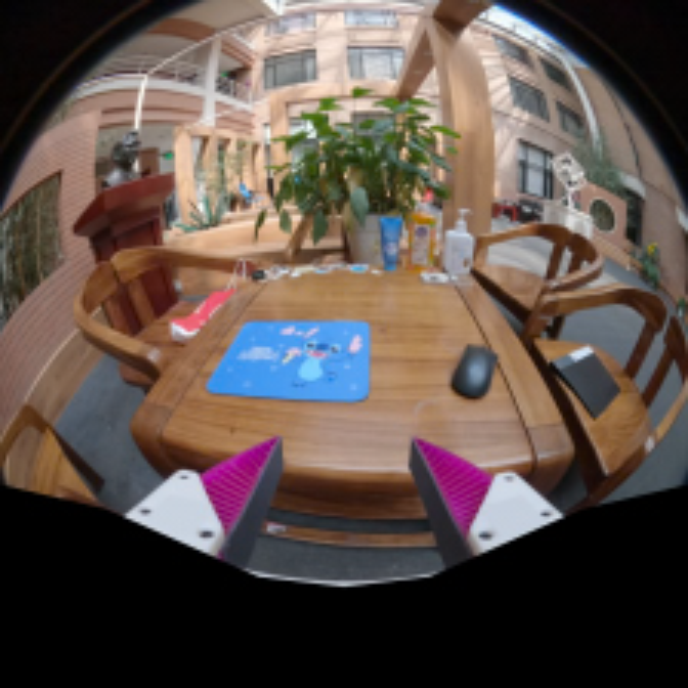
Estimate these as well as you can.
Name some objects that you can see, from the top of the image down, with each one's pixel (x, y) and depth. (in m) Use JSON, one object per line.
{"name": "green potted plant", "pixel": [373, 170], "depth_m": 1.043}
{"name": "orange bottle", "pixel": [422, 225], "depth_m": 0.678}
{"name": "blue tube", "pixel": [391, 228], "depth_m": 0.710}
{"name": "clear pump bottle", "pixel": [459, 250], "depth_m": 0.703}
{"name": "wooden chair", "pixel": [517, 290], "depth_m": 1.062}
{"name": "red and white object", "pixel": [182, 330], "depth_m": 0.759}
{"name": "blue mouse pad", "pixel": [271, 360], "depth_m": 0.449}
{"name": "black computer mouse", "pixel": [474, 373], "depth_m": 0.366}

